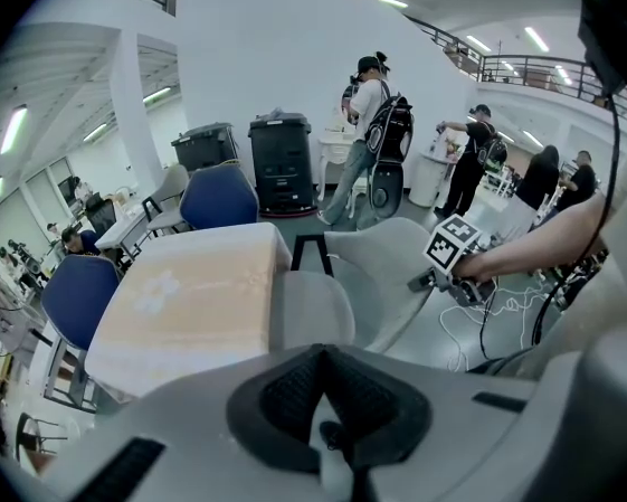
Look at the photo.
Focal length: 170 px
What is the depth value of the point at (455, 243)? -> 22.9 centimeters.
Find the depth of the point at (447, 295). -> 111.7 centimeters.
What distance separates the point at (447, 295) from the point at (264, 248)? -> 142.9 centimeters.
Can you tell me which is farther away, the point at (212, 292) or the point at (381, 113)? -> The point at (381, 113).
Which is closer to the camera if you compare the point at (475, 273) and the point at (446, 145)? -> The point at (475, 273).
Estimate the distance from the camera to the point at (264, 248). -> 55.4 centimeters.
